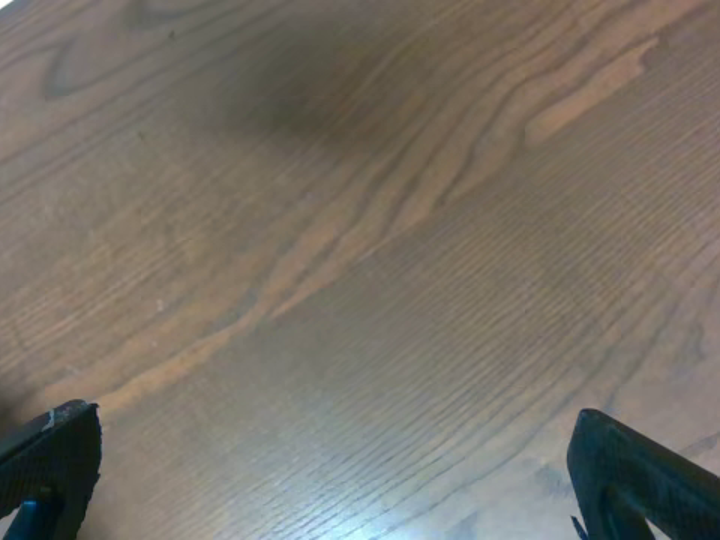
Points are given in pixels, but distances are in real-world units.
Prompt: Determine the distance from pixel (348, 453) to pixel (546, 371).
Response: 14.4 centimeters

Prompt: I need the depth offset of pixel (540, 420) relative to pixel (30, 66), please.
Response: -5.3 centimeters

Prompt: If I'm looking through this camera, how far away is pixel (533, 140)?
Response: 35.7 centimeters

